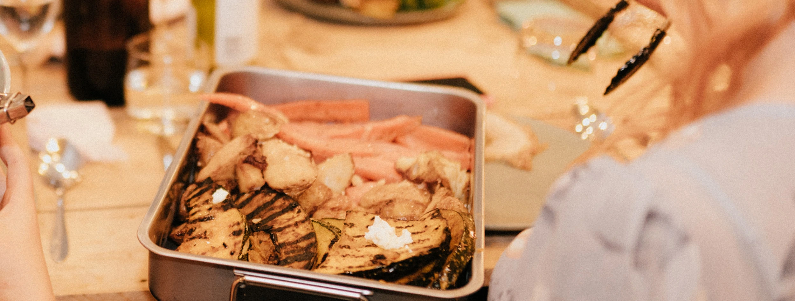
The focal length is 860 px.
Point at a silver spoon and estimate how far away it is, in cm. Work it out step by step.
Location: (59, 179)
Endpoints: (59, 140), (60, 260)
Size in the image = √((60 − 59)² + (260 − 140)²) = 120 px
True size ≈ 12.1 cm
Depth = focal length × true size / size in the image = 860 × 12.1 / 120 = 86.7 cm
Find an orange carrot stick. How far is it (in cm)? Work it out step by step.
Location: (359, 128)
Endpoints: (286, 129), (421, 121)
Size in the image = √((421 − 286)² + (129 − 121)²) = 135 px
True size ≈ 14.7 cm
Depth = focal length × true size / size in the image = 860 × 14.7 / 135 = 93.6 cm
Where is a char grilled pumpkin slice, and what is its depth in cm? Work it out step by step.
Location: (382, 258)
Endpoints: (315, 269), (448, 237)
Size in the image = √((448 − 315)² + (269 − 237)²) = 137 px
True size ≈ 11.1 cm
Depth = focal length × true size / size in the image = 860 × 11.1 / 137 = 69.7 cm
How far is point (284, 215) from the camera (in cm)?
75.0
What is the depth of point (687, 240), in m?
0.558
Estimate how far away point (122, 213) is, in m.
0.846
